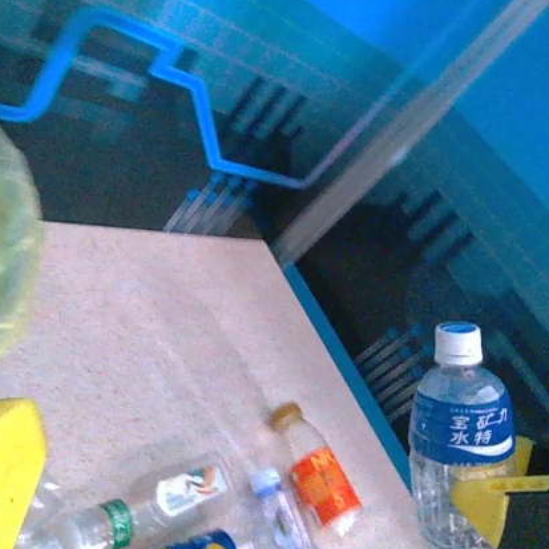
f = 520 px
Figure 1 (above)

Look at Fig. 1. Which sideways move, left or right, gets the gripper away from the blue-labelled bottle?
left
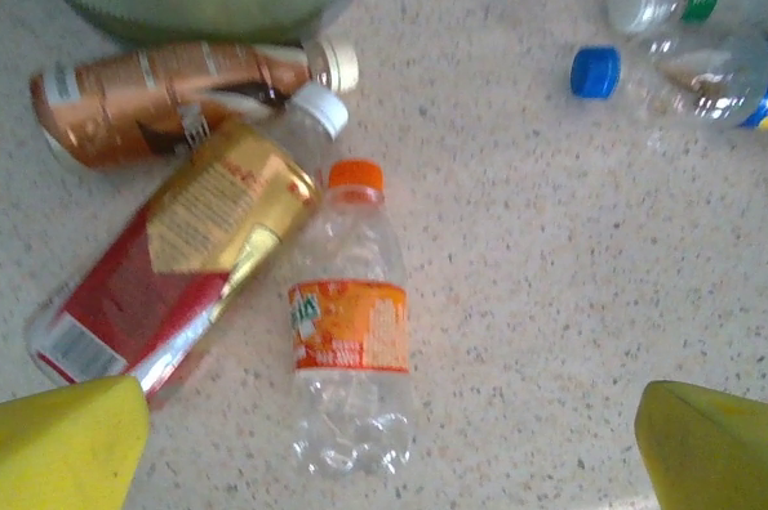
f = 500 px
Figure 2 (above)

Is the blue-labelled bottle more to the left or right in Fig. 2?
right
